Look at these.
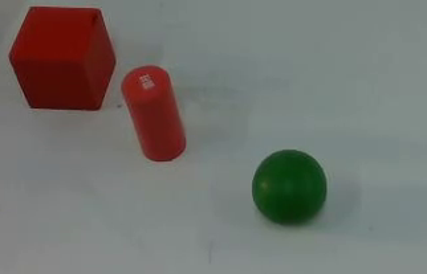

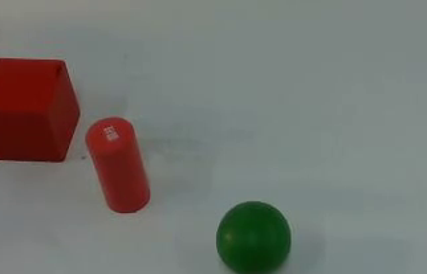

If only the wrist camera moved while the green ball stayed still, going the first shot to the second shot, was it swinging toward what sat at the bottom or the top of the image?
The top

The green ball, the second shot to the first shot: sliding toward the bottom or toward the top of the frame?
Toward the top

